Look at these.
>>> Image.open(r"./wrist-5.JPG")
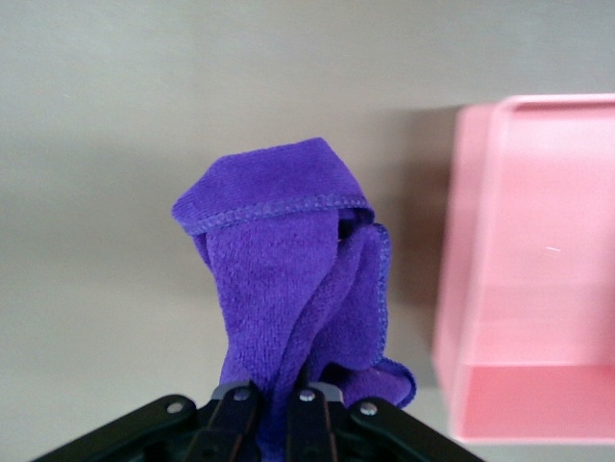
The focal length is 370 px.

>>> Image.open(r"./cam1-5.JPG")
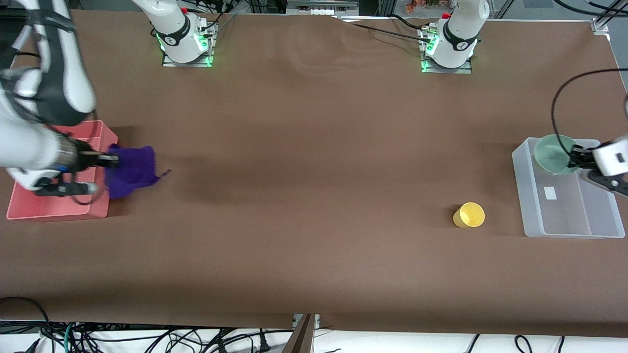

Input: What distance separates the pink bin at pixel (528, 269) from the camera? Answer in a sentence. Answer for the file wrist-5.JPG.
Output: That's 15.8 inches.
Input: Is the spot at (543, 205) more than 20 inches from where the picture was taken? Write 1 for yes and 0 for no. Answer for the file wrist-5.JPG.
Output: 0
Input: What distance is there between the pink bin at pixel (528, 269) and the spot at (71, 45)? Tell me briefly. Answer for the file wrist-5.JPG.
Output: Around 19.9 inches, point to point.
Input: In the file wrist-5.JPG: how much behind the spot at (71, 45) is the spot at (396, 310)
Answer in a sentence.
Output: It's 3.6 inches farther away.
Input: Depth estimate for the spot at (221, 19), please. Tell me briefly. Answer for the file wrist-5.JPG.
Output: Depth: 12.8 inches.
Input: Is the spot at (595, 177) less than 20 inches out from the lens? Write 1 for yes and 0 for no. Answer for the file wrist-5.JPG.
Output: 1
